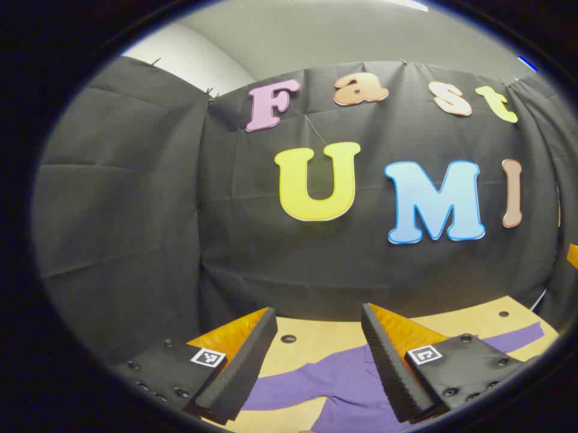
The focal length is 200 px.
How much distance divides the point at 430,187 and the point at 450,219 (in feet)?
0.535

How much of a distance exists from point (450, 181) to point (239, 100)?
1310 millimetres

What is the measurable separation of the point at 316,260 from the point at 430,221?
19.01 inches

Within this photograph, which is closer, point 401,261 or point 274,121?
point 401,261

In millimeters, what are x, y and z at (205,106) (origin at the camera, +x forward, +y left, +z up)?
(1092, 648, 895)

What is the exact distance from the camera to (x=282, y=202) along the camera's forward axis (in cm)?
85.1

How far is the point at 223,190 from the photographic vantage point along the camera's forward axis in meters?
0.997

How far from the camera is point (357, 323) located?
2.091ft

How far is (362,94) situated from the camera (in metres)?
0.742

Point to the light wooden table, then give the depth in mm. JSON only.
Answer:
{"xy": [317, 337], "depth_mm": 578}

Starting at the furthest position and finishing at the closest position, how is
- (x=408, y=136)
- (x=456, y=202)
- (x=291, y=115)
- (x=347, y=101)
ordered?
1. (x=291, y=115)
2. (x=347, y=101)
3. (x=408, y=136)
4. (x=456, y=202)

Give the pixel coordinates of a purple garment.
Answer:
(347,385)

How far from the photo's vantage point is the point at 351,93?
0.771 m

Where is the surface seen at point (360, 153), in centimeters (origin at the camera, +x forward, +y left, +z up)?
(73.2, -29.2, 30.5)

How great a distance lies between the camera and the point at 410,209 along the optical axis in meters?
0.610

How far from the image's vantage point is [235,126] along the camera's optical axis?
101.7cm

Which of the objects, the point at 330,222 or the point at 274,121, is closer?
the point at 330,222

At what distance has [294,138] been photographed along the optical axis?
2.866 ft

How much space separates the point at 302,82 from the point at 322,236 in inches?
40.66
